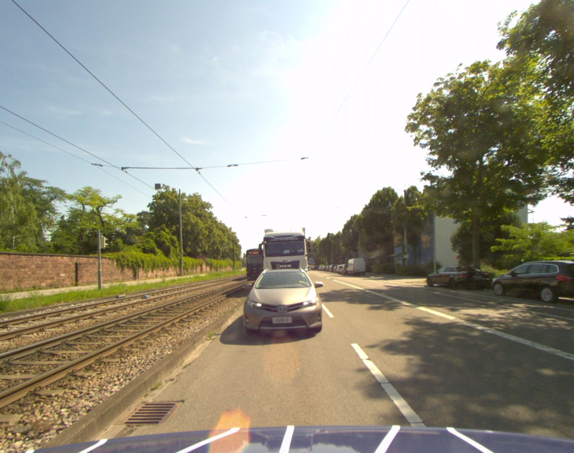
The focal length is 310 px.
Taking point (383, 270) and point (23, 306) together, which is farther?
point (383, 270)

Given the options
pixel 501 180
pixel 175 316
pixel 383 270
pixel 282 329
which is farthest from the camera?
pixel 383 270

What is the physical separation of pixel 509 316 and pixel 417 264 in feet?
100

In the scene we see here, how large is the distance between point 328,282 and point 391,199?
27362mm

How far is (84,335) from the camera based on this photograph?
22.7 ft

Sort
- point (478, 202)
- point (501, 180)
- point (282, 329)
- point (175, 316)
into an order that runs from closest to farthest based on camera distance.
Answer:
point (282, 329) < point (175, 316) < point (478, 202) < point (501, 180)

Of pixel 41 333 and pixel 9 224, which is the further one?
pixel 9 224

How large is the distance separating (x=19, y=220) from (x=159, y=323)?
113 feet

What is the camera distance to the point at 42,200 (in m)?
65.3

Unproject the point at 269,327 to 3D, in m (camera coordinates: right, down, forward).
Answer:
(-0.35, 2.01, 5.94)

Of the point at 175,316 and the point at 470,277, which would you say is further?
the point at 470,277

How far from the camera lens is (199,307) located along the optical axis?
12560 millimetres

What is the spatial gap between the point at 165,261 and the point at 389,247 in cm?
3283

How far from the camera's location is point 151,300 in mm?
15428

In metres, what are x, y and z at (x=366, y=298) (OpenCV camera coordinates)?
(3.60, 3.31, 13.73)

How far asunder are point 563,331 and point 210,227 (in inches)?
2283

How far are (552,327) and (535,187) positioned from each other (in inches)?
601

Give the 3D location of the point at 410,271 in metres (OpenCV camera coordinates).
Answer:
(14.98, 5.51, 36.96)

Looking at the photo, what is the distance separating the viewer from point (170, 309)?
470 inches

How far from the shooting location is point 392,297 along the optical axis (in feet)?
45.1

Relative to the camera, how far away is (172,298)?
51.8 feet

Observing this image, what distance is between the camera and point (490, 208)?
22628 mm

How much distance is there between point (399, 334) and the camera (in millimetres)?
6815
